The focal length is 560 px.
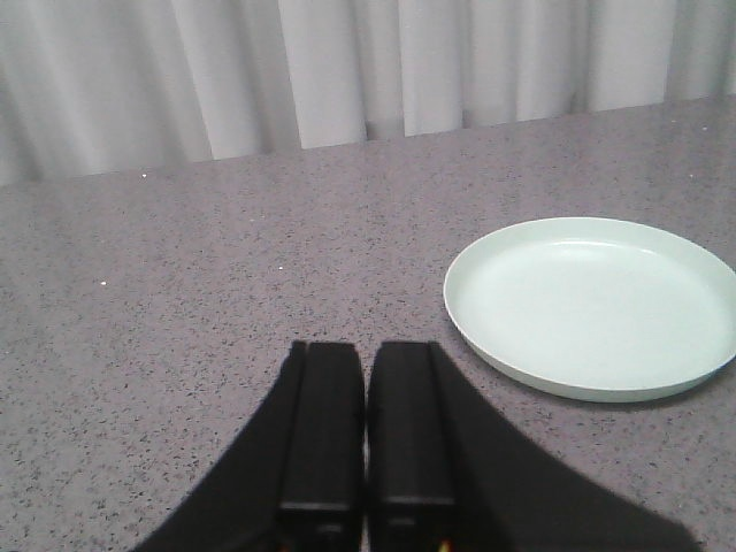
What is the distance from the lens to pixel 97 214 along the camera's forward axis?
624 mm

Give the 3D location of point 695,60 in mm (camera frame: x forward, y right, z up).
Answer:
(691, 397, 231)

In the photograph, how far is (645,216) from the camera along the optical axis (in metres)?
0.48

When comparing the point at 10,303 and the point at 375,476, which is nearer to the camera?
the point at 375,476

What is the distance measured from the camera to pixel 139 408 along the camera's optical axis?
1.166 feet

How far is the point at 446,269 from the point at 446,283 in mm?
55

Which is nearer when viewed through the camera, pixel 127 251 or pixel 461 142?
pixel 127 251

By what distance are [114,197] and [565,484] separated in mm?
677

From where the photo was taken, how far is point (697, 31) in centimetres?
67.4

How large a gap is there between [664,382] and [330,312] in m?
0.22

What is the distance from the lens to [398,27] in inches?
26.03

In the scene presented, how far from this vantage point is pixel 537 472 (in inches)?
2.82

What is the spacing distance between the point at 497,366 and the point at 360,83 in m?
0.47

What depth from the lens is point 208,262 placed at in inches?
19.74

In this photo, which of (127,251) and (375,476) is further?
(127,251)

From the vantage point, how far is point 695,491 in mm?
263

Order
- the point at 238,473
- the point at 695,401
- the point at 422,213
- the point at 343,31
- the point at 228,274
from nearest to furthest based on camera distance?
the point at 238,473
the point at 695,401
the point at 228,274
the point at 422,213
the point at 343,31

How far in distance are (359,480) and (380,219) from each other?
18.10 inches

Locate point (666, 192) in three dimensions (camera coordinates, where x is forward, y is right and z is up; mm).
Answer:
(509, 266, 52)

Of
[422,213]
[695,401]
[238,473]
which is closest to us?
[238,473]

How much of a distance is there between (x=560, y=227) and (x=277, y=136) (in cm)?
42.5

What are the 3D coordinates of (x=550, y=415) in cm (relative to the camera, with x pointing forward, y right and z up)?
(31.0, 9.9, -9.0)

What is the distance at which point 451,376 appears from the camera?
0.10m
